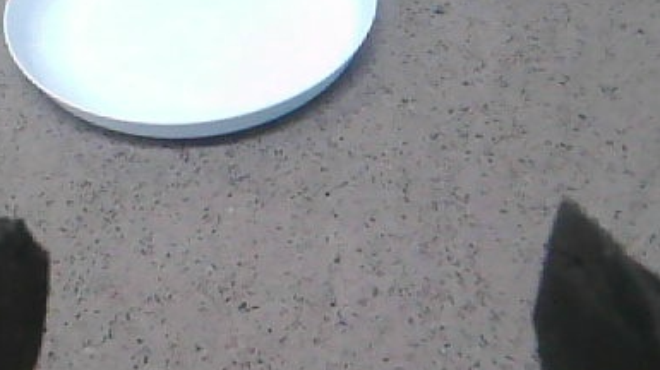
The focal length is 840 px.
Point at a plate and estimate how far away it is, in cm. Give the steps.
Position in the image: (192, 14)
Endpoints: (4, 17), (376, 17)
Size in the image = 376 - 4 = 372 px
True size ≈ 18.3 cm
Depth = focal length * true size / size in the image = 840 * 18.3 / 372 = 41.3 cm
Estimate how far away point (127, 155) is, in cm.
37.5
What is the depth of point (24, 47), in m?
0.408
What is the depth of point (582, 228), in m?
0.103
